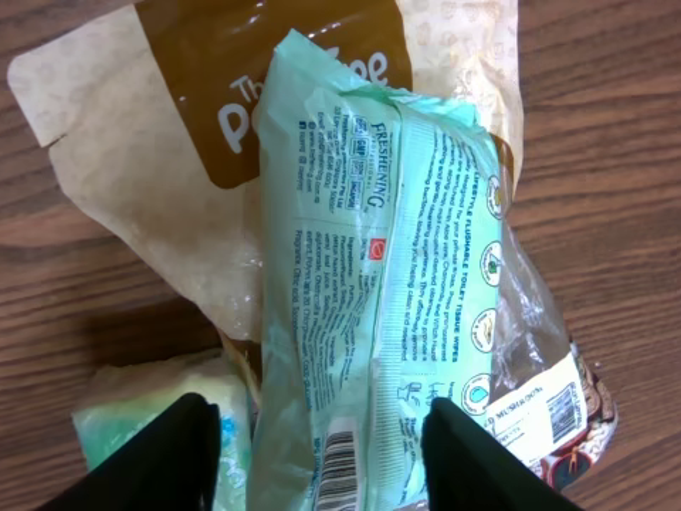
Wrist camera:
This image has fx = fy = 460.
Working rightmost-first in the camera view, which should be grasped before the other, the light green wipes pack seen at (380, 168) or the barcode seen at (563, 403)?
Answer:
the barcode
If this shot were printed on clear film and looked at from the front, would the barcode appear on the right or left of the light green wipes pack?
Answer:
right
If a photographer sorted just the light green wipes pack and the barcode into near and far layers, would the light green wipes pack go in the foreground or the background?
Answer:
the foreground
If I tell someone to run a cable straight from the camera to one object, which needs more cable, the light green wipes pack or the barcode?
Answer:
the barcode
